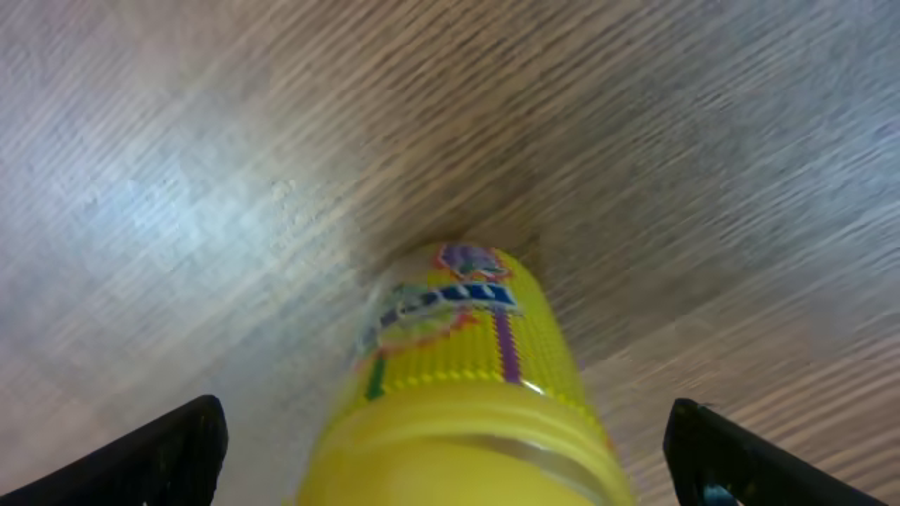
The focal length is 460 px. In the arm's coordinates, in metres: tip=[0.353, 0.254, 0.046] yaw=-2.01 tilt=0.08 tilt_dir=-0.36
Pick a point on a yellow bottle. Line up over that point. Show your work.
Yellow bottle: at (460, 357)
Spot straight below the gripper: (447, 299)
Error right in the picture ≈ 0.003 m
Error up in the picture ≈ 0.019 m (as if seen from straight overhead; perspective puts the point's pixel below the landing spot)
Picture right, in the arm's axes = (cos(yaw), sin(yaw)) = (cos(-2.01), sin(-2.01)) = (-0.425, -0.905)
Picture up, in the arm's axes = (-sin(yaw), cos(yaw)) = (0.905, -0.425)
Move = error right · picture right + error up · picture up = 0.003 · (-0.425, -0.905) + 0.019 · (0.905, -0.425) = (0.016, -0.011) m
New position = tip + move = (0.353, 0.254) + (0.016, -0.011) = (0.369, 0.243) m
Distance to move = √(0.016² + (-0.011)²) = 0.019 m
Lined up to begin with (within 0.02 m)? 0.019 < 0.02, so yes
